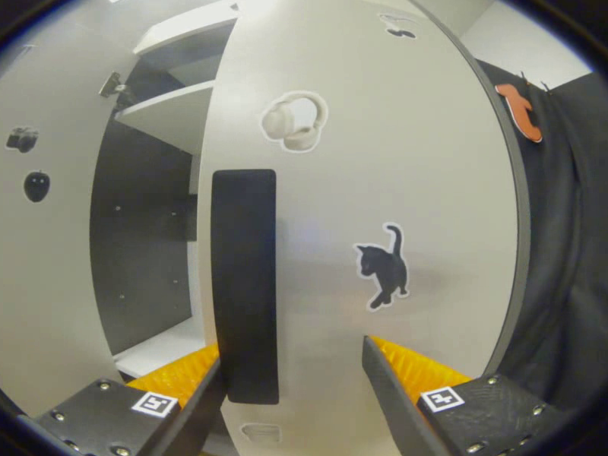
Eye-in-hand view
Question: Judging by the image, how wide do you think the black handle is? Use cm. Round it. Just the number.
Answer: 3

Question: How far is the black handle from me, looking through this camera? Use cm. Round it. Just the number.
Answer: 11

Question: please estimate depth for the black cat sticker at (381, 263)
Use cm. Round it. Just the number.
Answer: 15

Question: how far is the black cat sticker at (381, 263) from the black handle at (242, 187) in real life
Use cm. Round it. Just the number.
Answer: 10

